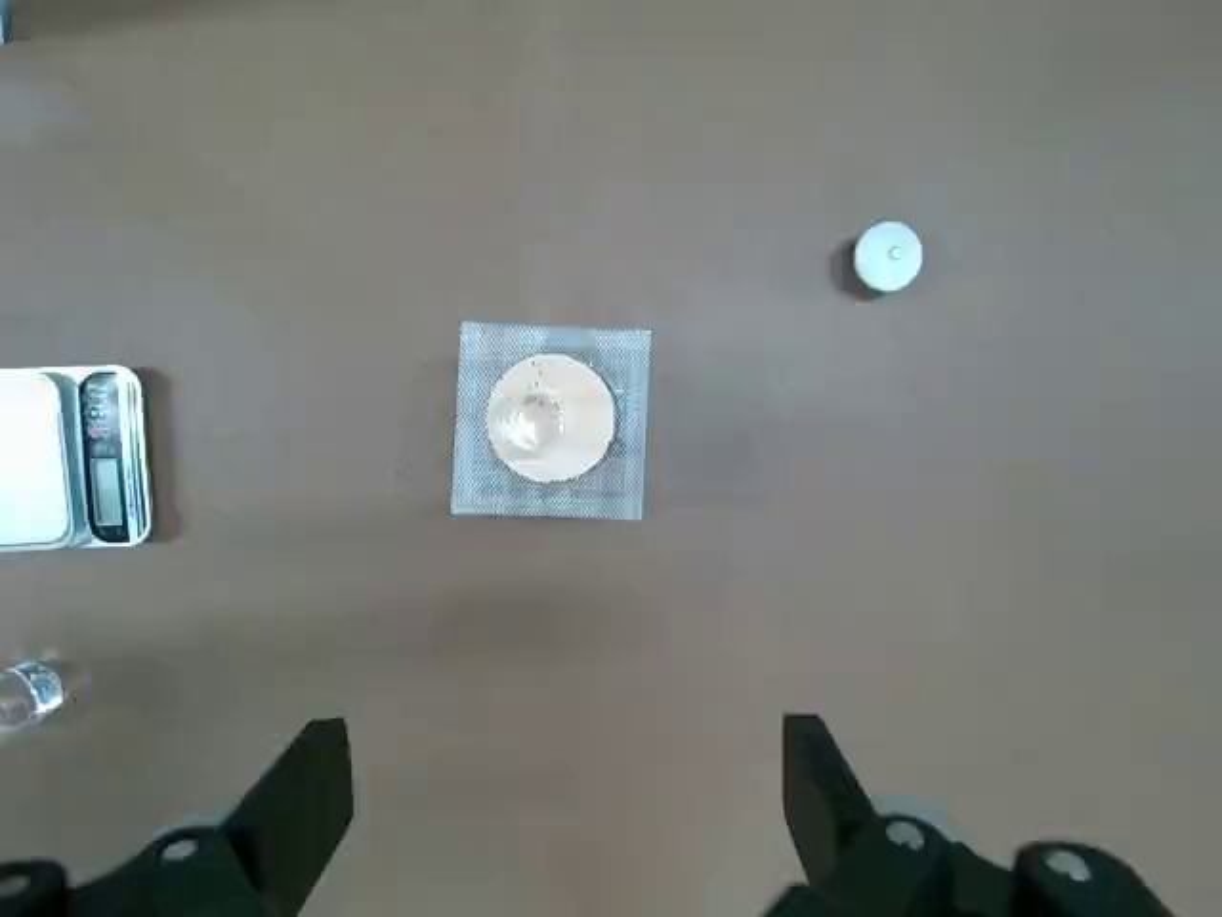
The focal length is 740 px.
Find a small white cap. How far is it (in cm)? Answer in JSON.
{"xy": [888, 256], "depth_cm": 56.2}
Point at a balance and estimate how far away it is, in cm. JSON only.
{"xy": [73, 457], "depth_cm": 58.8}
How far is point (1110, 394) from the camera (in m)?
0.589
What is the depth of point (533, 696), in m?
0.620
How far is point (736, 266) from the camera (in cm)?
59.2
